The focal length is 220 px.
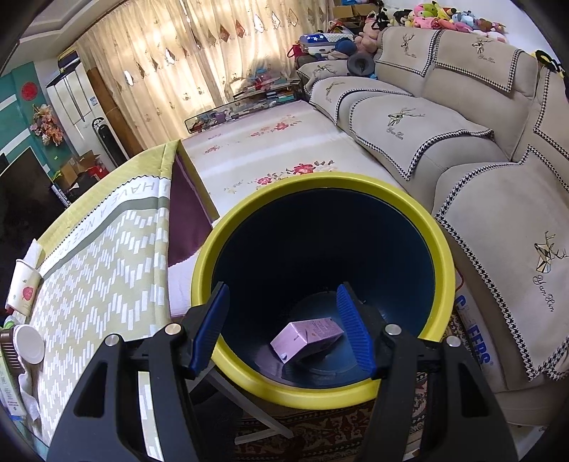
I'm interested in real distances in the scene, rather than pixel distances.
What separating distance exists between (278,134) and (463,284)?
145.4cm

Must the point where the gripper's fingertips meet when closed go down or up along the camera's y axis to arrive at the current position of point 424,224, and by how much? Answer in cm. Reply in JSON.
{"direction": "up", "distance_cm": 4.5}

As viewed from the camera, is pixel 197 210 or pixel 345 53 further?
pixel 345 53

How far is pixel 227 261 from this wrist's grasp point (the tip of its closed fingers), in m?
0.117

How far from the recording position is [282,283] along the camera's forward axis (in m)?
0.294

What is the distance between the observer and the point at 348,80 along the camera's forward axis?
4.010 feet

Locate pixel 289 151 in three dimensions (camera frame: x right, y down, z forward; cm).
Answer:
(4.2, -50.3, 128.0)

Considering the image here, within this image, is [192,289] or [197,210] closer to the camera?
[192,289]

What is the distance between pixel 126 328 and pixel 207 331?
0.300ft

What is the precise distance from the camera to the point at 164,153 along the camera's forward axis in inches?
12.43

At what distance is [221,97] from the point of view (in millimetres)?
2257

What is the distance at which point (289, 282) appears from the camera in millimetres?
299

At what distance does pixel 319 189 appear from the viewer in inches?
9.75

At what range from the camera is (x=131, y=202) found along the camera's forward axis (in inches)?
8.31

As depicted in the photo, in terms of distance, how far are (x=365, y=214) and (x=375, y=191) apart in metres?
0.032

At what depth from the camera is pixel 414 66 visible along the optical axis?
0.954 meters

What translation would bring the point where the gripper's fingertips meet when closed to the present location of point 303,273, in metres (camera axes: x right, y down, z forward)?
(0.028, 0.020, 0.173)

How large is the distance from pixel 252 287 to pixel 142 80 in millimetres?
2890

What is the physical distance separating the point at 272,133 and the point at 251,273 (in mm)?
1515

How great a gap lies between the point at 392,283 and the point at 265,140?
145.6cm

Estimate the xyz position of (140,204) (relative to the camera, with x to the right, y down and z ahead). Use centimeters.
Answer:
(-16.2, -3.3, 20.9)

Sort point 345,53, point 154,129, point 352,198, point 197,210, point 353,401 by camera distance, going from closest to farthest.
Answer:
point 353,401 < point 352,198 < point 197,210 < point 345,53 < point 154,129

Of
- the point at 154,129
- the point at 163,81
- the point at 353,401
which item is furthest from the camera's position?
the point at 154,129

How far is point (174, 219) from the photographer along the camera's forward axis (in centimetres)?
45.0

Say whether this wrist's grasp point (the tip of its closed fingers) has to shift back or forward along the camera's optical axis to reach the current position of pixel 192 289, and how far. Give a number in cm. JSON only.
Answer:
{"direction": "forward", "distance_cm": 5.1}

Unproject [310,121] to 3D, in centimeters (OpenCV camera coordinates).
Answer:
(21.7, -87.6, 154.4)

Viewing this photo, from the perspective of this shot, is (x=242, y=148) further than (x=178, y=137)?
No
